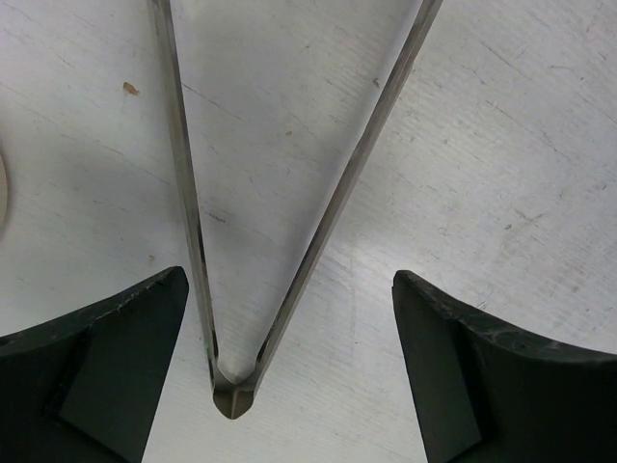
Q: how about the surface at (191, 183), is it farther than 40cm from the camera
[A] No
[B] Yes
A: [A] No
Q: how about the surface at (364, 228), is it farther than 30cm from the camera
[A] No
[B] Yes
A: [A] No
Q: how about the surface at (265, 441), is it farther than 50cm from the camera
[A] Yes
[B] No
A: [B] No
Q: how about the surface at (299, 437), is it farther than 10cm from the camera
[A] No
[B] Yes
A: [B] Yes
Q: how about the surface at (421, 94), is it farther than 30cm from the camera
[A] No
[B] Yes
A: [A] No
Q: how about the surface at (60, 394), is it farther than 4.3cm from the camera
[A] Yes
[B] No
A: [A] Yes
